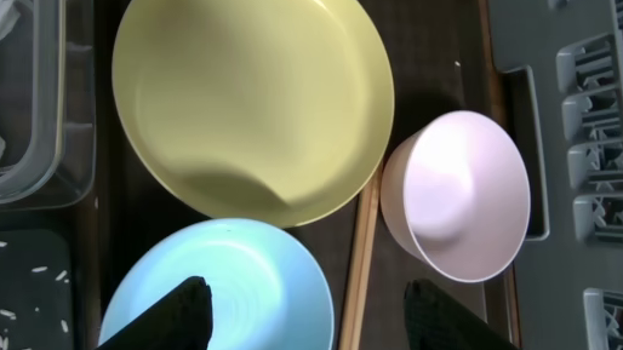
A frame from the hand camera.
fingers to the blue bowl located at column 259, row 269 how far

169 millimetres.

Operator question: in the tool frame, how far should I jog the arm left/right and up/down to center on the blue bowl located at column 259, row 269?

30 millimetres left, 106 millimetres down.

